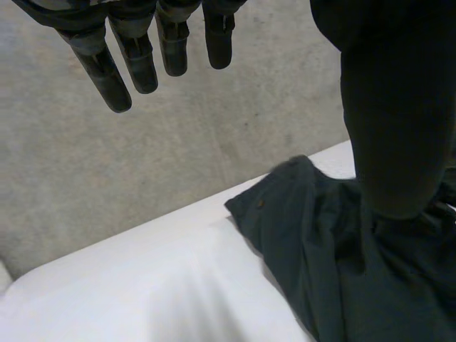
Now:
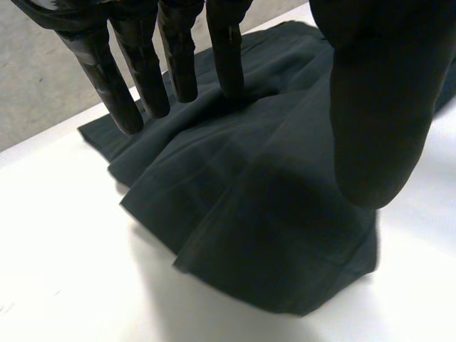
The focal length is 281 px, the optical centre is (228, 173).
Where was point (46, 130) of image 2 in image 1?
[137, 227]
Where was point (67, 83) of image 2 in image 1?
[164, 186]
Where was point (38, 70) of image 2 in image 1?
[143, 175]
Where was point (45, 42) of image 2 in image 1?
[154, 152]
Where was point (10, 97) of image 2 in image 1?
[116, 196]
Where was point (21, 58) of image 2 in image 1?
[133, 165]
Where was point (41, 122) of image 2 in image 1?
[135, 219]
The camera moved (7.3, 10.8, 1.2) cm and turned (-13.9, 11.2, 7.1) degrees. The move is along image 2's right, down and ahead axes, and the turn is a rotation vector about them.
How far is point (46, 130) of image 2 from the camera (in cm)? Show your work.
In image 1: (137, 227)
Lens distortion: small
With the camera's turn undone = (137, 227) rotated by (13.9, -11.2, -7.1) degrees = (78, 175)
Shift in y = 175 - 130 = 45 px
Pixels from centre = 175 - 173 = 2 px
Depth = (focal length · move down - pixels from centre · move ahead) / shift = (281 · 10.8 - 2 · 1.2) / 45 = (3034.8 - 2.4) / 45 = 3032.4 / 45 = 67.4 cm
